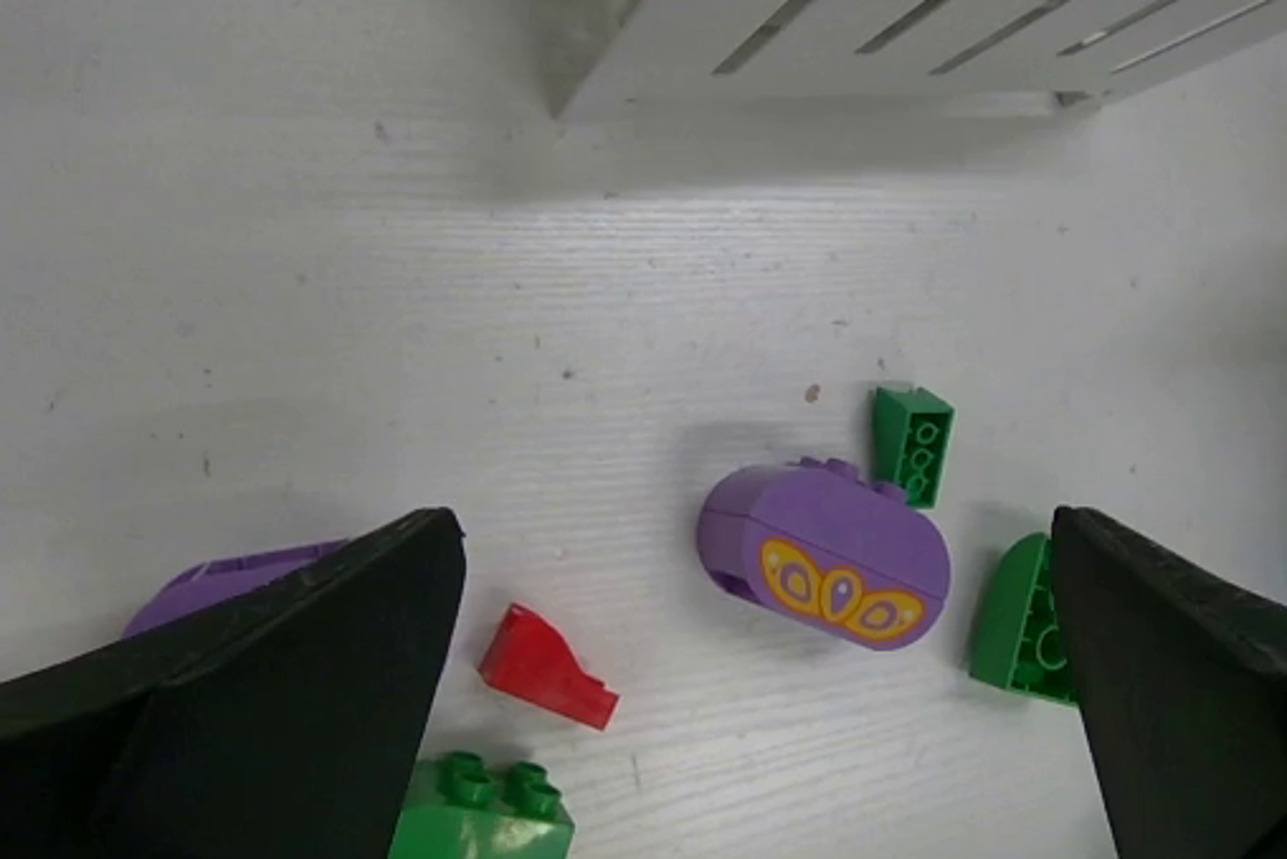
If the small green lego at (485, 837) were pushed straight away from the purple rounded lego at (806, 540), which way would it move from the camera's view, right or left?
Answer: left
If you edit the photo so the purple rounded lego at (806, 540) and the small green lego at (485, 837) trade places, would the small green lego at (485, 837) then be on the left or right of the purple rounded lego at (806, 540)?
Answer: right
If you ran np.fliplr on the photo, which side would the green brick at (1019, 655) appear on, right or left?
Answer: left
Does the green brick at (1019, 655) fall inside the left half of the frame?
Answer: no
